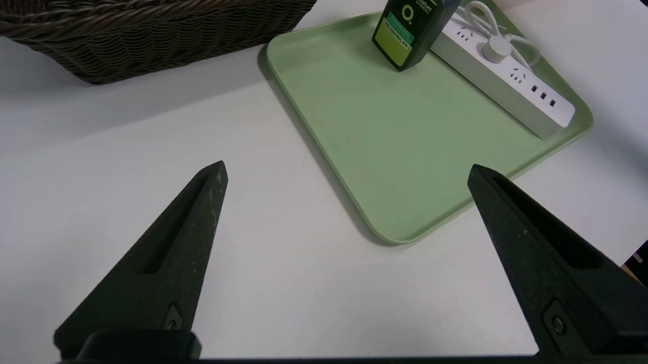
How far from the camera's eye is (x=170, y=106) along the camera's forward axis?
0.317 metres

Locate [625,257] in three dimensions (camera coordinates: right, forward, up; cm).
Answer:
(33.9, 36.2, -8.2)

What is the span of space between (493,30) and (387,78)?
0.153 m

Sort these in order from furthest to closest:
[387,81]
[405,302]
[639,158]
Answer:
[639,158]
[387,81]
[405,302]

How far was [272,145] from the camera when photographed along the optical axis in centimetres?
32.4

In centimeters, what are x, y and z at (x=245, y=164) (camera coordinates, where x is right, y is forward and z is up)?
(-7.3, 30.9, 1.8)

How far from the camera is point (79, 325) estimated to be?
60mm

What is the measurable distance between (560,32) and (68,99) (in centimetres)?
68.0

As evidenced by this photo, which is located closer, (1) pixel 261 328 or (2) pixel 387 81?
(1) pixel 261 328

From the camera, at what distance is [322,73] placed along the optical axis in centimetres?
37.4

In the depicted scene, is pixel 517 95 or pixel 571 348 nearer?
pixel 571 348

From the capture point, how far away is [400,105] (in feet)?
1.245

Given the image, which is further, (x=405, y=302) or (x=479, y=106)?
(x=479, y=106)

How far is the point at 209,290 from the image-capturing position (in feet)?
0.844

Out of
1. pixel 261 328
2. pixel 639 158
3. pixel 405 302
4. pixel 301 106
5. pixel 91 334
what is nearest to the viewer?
pixel 91 334

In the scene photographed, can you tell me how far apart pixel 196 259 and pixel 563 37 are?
0.654m

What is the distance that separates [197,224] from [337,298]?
21.0cm

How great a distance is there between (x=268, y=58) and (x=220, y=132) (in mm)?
101

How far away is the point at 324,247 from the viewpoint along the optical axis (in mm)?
292

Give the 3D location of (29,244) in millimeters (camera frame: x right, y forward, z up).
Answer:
(-221, 243, -46)

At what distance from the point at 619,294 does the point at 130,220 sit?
0.296 meters

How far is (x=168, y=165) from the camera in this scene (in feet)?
0.959

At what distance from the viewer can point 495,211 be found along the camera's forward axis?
10.6cm
